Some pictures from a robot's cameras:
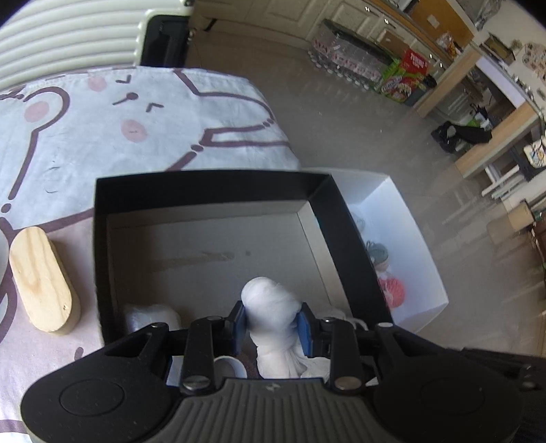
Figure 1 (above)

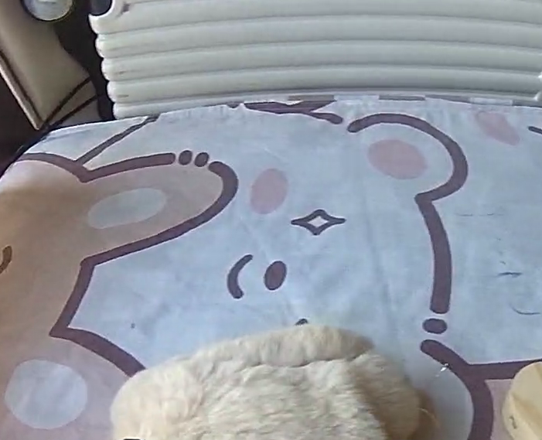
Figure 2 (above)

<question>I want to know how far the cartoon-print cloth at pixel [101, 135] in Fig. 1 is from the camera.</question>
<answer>Close to 23.9 cm.</answer>
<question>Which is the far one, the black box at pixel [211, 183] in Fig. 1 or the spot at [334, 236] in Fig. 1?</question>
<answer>The spot at [334, 236] in Fig. 1 is more distant.</answer>
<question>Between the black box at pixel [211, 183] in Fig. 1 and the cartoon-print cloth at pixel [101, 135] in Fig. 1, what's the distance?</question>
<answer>Looks like 17.4 cm.</answer>
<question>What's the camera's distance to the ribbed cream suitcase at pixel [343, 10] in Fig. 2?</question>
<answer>That's 46.7 cm.</answer>
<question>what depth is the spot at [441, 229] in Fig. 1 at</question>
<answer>About 78.9 cm.</answer>
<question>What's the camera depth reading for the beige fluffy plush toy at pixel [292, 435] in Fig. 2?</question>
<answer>22.6 cm, roughly.</answer>
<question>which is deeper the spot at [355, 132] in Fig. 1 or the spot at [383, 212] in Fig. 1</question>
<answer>That's the spot at [355, 132] in Fig. 1.</answer>
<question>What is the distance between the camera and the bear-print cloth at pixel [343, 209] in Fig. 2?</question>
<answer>42.0 cm, roughly.</answer>
